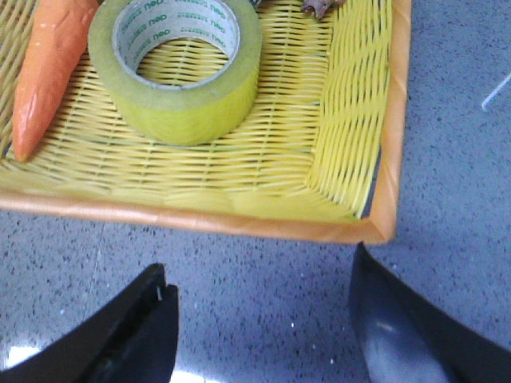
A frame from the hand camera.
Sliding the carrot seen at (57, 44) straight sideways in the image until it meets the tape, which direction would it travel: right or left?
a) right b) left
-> a
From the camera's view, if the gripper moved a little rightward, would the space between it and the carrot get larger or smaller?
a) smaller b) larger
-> b
